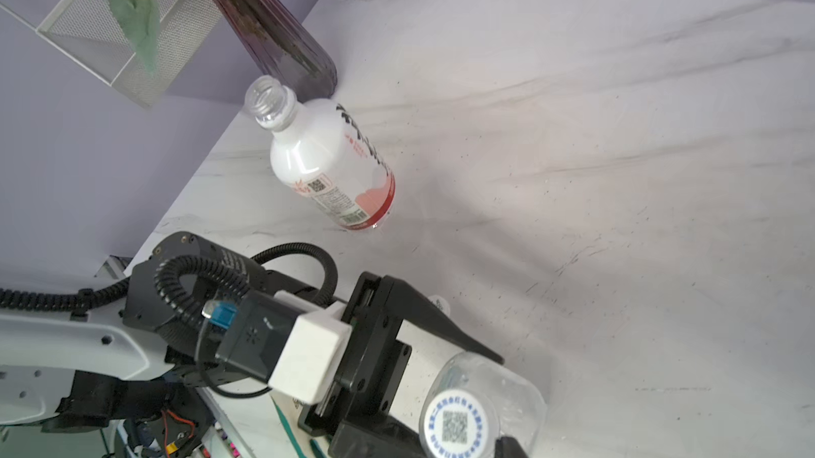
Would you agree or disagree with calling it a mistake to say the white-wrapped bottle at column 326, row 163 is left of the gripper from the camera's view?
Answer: disagree
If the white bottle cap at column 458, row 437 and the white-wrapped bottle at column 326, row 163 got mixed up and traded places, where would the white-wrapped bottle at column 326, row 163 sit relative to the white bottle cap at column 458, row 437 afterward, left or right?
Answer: right
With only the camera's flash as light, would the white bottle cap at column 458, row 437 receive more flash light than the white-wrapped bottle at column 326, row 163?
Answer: yes
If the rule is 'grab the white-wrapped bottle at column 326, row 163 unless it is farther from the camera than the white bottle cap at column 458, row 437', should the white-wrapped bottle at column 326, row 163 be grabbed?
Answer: no
